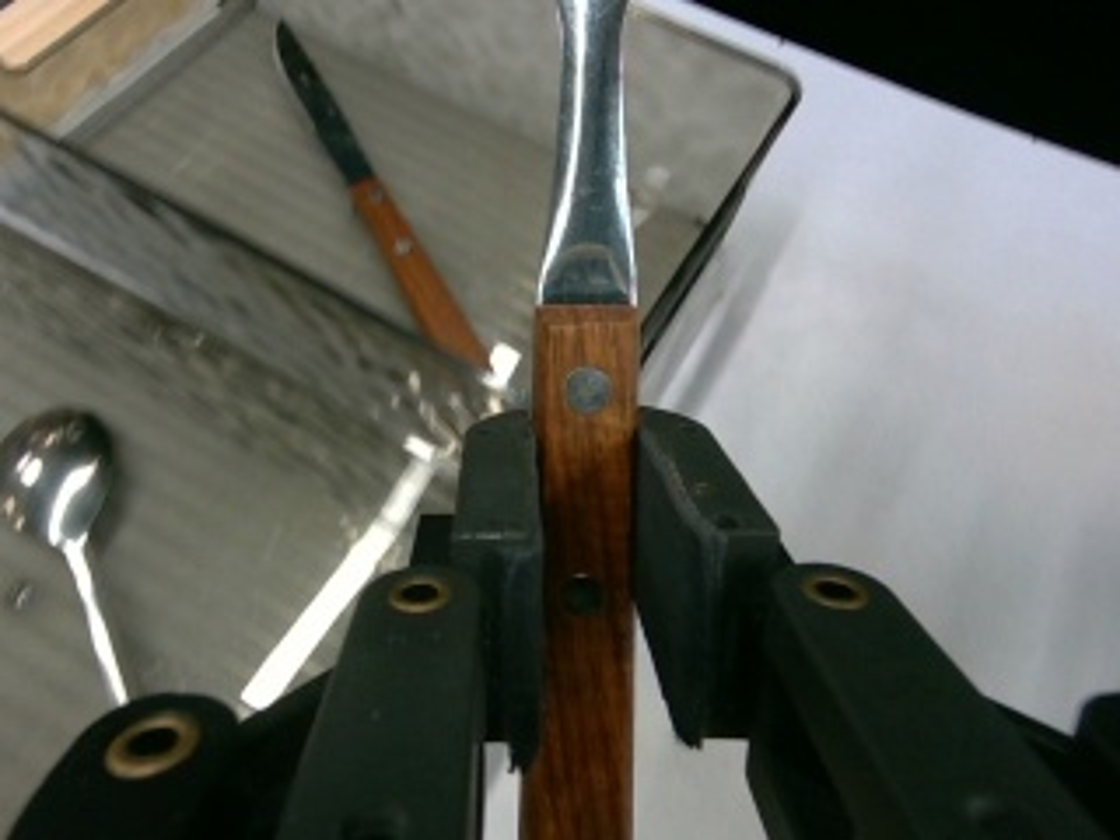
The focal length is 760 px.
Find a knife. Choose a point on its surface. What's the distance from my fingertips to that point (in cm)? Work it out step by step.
Where the fingertips would meet: pixel (582, 471), depth ≈ 11.4 cm
Knife: pixel (586, 358), depth ≈ 9.2 cm
Ahead = object depth − fingertip depth = 9.2 − 11.4 = -2.2 cm
Right of the fingertips ≈ -0.1 cm
Down from the fingertips ≈ -1.5 cm
Distance = √(ahead² + right² + down²) = √((-2.2)² + (-0.1)² + (-1.5)²) = 2.7 cm
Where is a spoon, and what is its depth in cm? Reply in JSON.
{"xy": [50, 463], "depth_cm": 24.4}
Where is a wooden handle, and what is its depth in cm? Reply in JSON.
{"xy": [439, 313], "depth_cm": 27.7}
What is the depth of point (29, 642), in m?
0.23
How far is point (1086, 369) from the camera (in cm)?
29.3
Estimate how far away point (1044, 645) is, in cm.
24.5
